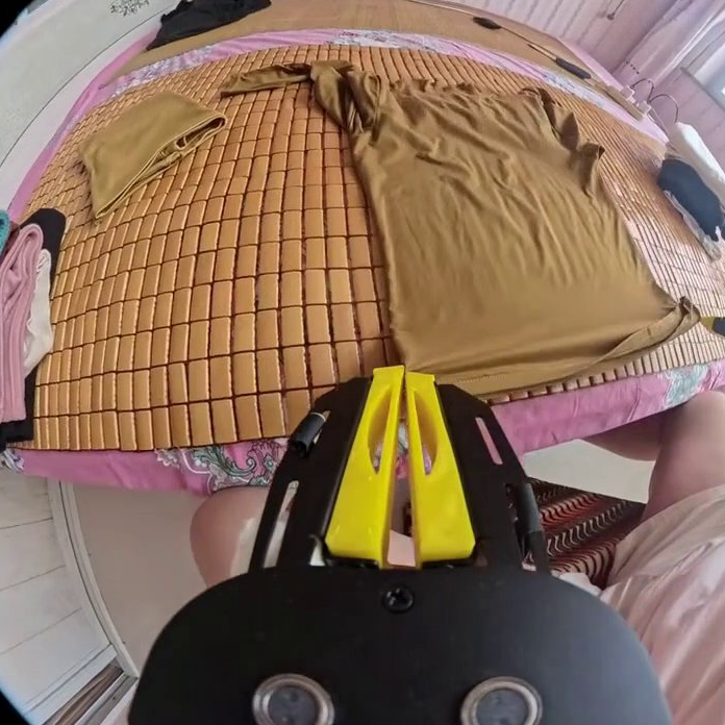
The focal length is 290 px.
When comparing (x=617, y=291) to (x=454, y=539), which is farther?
(x=617, y=291)

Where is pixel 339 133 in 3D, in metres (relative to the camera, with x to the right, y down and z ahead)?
(-0.048, -0.335, 0.360)

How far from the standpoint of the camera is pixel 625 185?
40.1 centimetres

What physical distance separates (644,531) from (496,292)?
385 mm

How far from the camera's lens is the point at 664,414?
1.167 feet

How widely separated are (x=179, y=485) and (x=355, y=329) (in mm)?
255

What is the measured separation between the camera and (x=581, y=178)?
0.371 metres

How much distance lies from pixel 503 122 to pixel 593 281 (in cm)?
35.6

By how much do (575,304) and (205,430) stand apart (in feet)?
1.466

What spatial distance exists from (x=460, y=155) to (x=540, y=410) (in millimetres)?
380

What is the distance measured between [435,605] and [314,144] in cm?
47.8

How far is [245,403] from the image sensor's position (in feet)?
0.873

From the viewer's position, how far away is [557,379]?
0.281 metres

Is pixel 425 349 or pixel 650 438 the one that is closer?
pixel 425 349

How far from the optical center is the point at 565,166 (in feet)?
1.251

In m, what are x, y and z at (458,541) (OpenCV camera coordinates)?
(0.021, 0.041, 0.058)

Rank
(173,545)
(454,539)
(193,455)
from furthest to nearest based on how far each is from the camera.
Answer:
(173,545) → (193,455) → (454,539)

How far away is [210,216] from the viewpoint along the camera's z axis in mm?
312

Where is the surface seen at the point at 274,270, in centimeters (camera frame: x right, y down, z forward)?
(-9.5, -9.6, 29.9)

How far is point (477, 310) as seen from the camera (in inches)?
11.71

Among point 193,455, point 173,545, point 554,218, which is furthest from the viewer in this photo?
point 173,545

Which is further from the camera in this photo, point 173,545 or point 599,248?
point 173,545

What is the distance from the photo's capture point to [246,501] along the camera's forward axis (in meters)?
0.253
